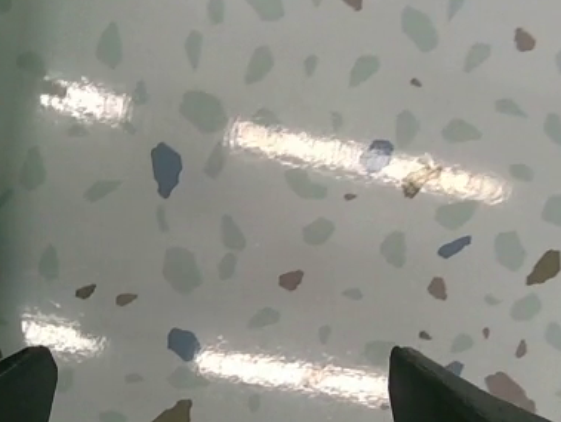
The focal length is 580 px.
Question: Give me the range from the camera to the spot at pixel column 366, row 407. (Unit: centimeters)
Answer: 25.5 centimeters

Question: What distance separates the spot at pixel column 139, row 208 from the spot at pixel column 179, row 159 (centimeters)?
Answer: 2.6 centimeters

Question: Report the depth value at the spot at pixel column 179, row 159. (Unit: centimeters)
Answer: 23.6 centimeters

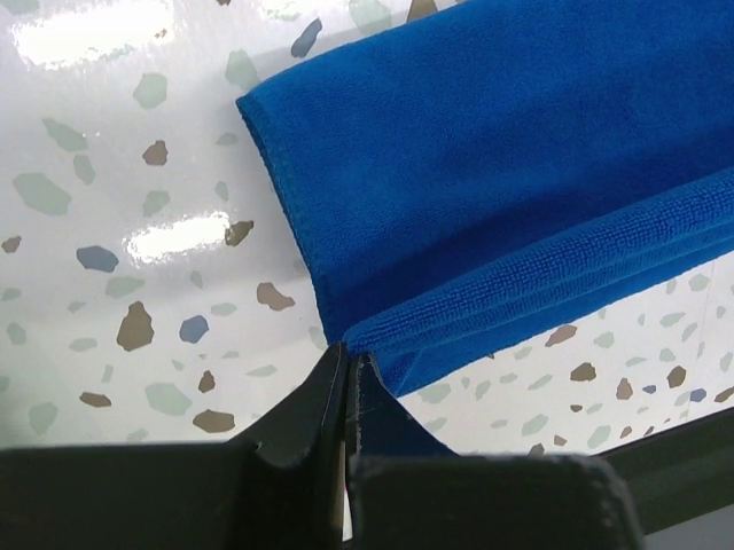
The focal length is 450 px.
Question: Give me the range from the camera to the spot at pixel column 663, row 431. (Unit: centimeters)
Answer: 32.6 centimeters

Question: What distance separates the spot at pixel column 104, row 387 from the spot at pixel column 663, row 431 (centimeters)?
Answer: 36.7 centimeters

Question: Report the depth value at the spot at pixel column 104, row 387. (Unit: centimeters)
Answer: 21.5 centimeters

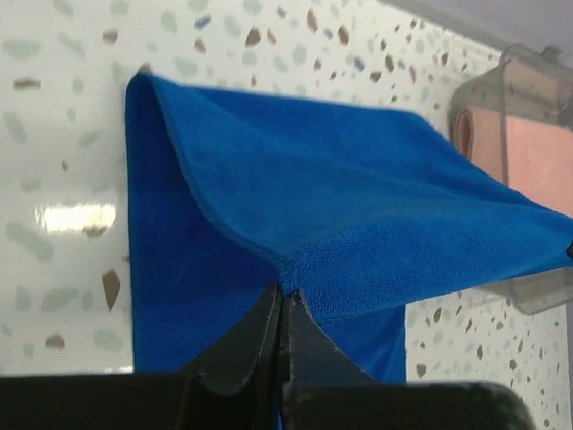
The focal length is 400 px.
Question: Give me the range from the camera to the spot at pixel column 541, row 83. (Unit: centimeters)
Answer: 54.0 centimeters

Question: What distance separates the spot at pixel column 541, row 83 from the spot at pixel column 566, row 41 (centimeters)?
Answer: 19.7 centimeters

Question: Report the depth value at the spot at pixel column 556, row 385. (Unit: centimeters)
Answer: 65.9 centimeters

